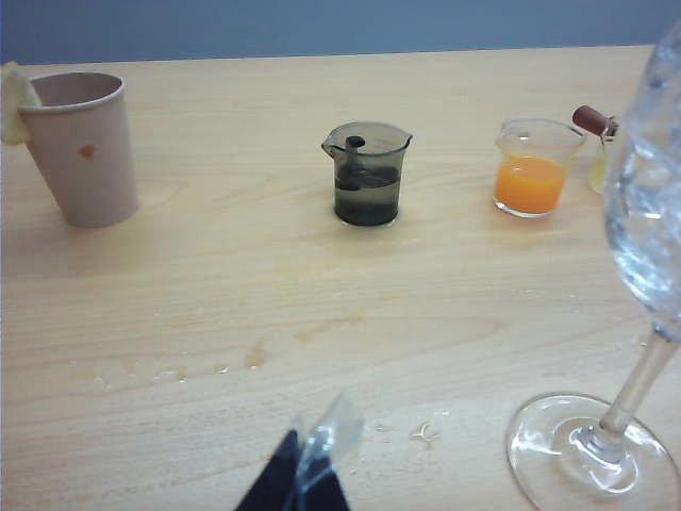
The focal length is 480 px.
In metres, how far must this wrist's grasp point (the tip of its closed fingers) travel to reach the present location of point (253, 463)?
0.130

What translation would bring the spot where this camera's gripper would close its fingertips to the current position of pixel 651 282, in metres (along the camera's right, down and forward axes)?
(0.095, -0.031, 0.043)

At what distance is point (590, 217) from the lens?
37.9 cm

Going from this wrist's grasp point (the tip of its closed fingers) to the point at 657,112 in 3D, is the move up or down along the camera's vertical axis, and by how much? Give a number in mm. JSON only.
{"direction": "up", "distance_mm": 75}

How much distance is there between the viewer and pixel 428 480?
20.6cm

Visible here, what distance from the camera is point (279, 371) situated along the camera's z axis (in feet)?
0.822

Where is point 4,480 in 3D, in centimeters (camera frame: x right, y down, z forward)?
(-14.4, 9.3, 20.0)

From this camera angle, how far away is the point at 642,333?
0.281 meters

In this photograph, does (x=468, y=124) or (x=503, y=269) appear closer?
(x=503, y=269)

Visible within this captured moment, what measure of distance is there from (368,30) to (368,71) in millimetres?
94

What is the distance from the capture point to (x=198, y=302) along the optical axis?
28.9cm

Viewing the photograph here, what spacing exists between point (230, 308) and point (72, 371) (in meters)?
0.085

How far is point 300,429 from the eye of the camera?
0.224 meters

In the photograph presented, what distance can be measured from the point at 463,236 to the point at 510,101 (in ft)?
1.000

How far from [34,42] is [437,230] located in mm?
611

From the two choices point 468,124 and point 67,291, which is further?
point 468,124

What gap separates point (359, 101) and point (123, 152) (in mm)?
307

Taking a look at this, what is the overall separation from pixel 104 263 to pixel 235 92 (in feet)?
1.104

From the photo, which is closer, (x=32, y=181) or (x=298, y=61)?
(x=32, y=181)

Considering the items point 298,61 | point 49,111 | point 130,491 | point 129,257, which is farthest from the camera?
point 298,61

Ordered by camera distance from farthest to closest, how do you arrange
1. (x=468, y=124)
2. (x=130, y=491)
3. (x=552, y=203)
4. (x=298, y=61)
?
1. (x=298, y=61)
2. (x=468, y=124)
3. (x=552, y=203)
4. (x=130, y=491)

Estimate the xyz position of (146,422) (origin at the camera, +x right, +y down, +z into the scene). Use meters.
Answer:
(-0.094, 0.076, 0.224)

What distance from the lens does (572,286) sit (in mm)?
311

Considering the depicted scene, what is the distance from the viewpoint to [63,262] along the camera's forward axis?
316mm

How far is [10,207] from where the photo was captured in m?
0.366

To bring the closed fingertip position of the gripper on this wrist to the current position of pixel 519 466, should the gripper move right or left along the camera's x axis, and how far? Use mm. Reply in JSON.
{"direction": "right", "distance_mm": 84}

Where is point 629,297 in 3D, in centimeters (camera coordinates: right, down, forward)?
(17.6, 2.6, 30.5)
